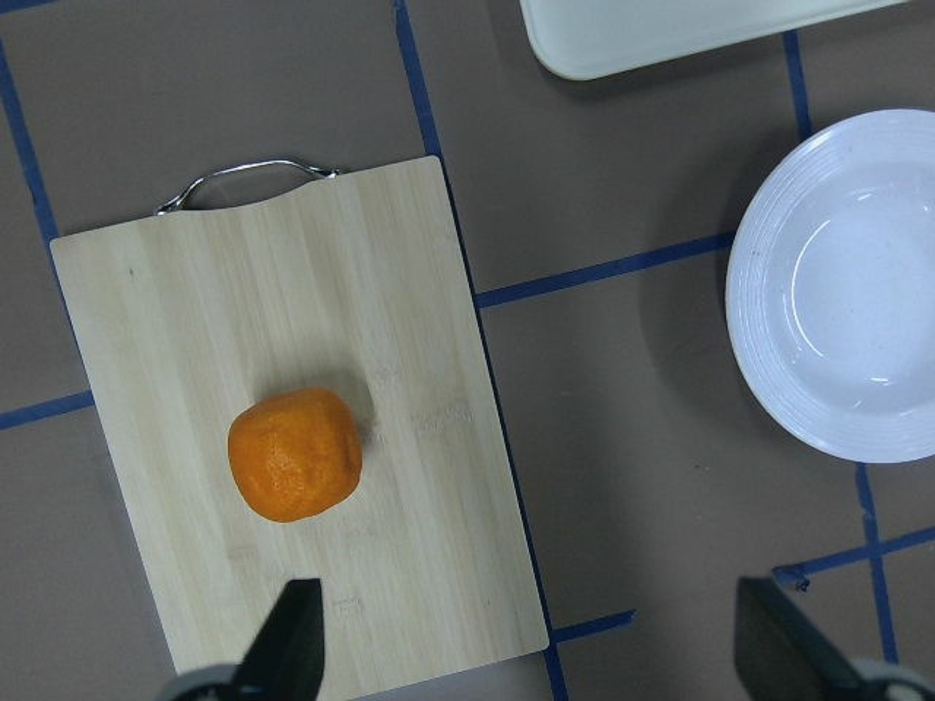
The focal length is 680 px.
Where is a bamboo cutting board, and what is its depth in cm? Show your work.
Pixel: (329, 284)
Opposite edges: (121, 487), (492, 400)
Size in pixels = √((492 - 121)² + (487 - 400)²) = 381 px
Physical size ≈ 24.2 cm
Depth = focal length × physical size / size in pixels = 680 × 24.2 / 381 = 43.2 cm
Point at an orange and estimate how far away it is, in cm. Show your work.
Pixel: (294, 444)
Opposite edges: (233, 472), (359, 438)
Size in pixels = √((359 - 233)² + (472 - 438)²) = 131 px
Physical size ≈ 7.0 cm
Depth = focal length × physical size / size in pixels = 680 × 7.0 / 131 = 36.3 cm
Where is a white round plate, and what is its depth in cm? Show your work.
Pixel: (833, 254)
Opposite edges: (830, 127), (830, 453)
Size in pixels = 453 - 127 = 326 px
Physical size ≈ 20.2 cm
Depth = focal length × physical size / size in pixels = 680 × 20.2 / 326 = 42.1 cm
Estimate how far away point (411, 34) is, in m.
0.420
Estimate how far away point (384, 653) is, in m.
0.449
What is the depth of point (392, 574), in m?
0.445
